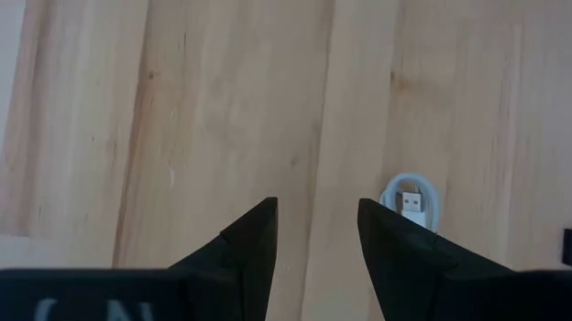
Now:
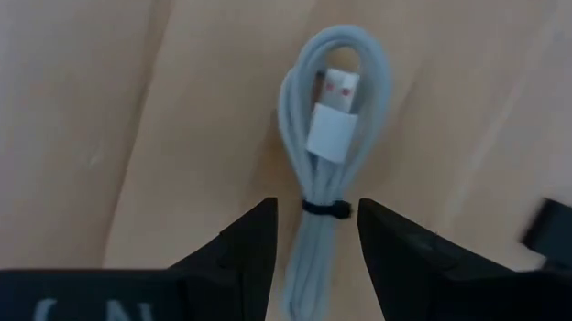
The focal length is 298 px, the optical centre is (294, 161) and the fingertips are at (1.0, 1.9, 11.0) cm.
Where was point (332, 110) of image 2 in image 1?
[410, 212]
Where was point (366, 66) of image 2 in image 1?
[421, 189]
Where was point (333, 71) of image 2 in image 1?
[406, 193]
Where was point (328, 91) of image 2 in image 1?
[406, 203]
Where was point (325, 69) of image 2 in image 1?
[402, 192]
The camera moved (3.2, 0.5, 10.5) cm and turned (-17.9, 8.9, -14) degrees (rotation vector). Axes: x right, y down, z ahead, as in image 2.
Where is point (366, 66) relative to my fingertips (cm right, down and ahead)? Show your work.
Match in image 1: (421, 189)
Lens distortion: small
With the camera's turn undone = (421, 189) rotated by (17.9, -8.9, 14) degrees = (371, 120)
Parallax in y = 120 - 66 = 54 px
Pixels from centre = 120 - 161 = -41 px
Depth = (focal length · move down - pixels from centre · move ahead) / parallax = (298 · 0.5 - (-41) · 10.5) / 54 = (149 - (-430.5)) / 54 = 579.5 / 54 = 10.7 cm
Right of the camera = (x - centre x) · depth / focal length = (366 - 294) · 10.7 / 298 = 2.6 cm
Down from the camera = (y - centre y) · depth / focal length = (66 - 161) · 10.7 / 298 = -3.4 cm
Offset = (right, down, depth) - fingertips = (2.6, -3.4, 10.7) - (1.0, 1.9, 11.0) = (1.6, -5.3, -0.3) cm
Is that point where the fingertips would close? no
